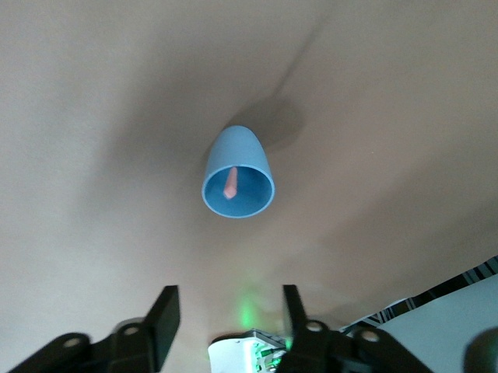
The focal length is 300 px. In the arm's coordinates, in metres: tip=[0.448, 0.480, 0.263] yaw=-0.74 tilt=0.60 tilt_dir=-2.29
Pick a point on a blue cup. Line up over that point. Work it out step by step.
Blue cup: pixel (237, 148)
Spot straight below the gripper: (235, 95)
Offset right in the image ≈ 0.002 m
Offset up in the image ≈ -0.027 m
Image right, in the arm's axes = (cos(yaw), sin(yaw)) = (cos(-0.74), sin(-0.74)) = (0.738, -0.674)
Image up, in the arm's axes = (-sin(yaw), cos(yaw)) = (0.674, 0.738)
Move = offset right · image right + offset up · image up = 0.002 · (0.738, -0.674) + (-0.027) · (0.674, 0.738) = (-0.017, -0.021) m
Goal = tip + move = (0.448, 0.480) + (-0.017, -0.021) = (0.431, 0.459) m
Length of the move = √((-0.017)² + (-0.021)²) = 0.027 m
Already lined up (within 0.02 m)? 0.027 ≥ 0.02, so no
